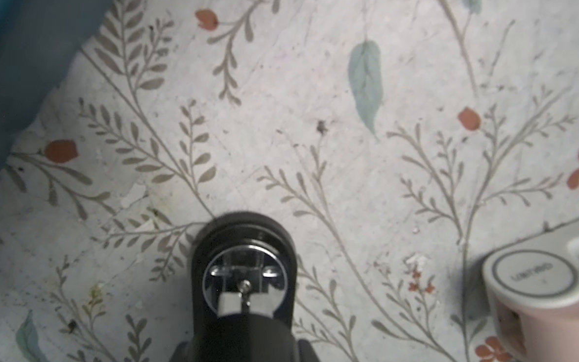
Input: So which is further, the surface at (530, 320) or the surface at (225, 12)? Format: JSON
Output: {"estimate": "surface at (530, 320)"}
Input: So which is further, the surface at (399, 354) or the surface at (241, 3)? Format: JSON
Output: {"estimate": "surface at (399, 354)"}
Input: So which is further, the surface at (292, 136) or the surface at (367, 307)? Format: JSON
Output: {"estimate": "surface at (367, 307)"}
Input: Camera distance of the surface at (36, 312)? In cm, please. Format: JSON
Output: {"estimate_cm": 11.3}
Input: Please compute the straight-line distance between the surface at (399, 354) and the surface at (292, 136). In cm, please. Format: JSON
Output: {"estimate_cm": 9.7}
